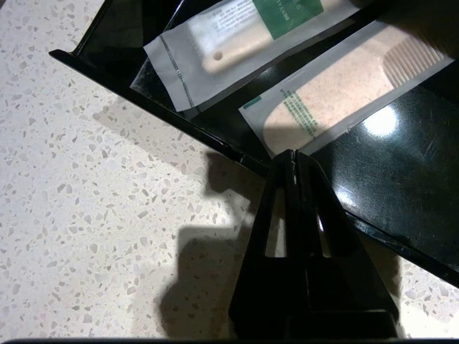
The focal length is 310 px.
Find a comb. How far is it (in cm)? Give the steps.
Position in the image: (346, 90)
Endpoints: (261, 140), (419, 37)
Size in the image = √((419 - 261)² + (140 - 37)²) = 189 px
Actual size ≈ 8.8 cm
Distance = focal length · actual size / size in the image = 310 · 8.8 / 189 = 14.4 cm
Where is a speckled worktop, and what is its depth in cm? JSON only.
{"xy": [59, 191], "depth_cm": 17.3}
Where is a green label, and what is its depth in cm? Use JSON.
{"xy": [288, 14], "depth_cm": 14.4}
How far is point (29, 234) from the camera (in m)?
0.171
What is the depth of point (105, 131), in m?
0.175
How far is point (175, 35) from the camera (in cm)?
14.3
